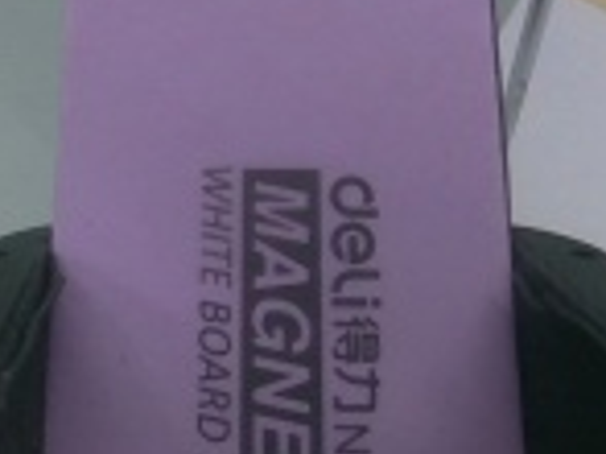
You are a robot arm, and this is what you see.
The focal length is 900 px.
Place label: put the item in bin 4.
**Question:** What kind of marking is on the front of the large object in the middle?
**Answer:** Dark printed lettering, turned sideways

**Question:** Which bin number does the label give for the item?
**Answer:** Bin 4

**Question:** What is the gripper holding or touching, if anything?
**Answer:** It appears to be holding the purple whiteboard eraser between its dark fingers.

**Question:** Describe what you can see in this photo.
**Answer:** A purple whiteboard eraser with dark printed text fills most of the view, with its lettering running down its surface. Dark gripper fingers are visible on the left and right sides. The background is pale, with a grey strip near the top right.

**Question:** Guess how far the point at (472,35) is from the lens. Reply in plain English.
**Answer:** Along the camera's viewing axis, the point at (472,35) is 8.9cm out.

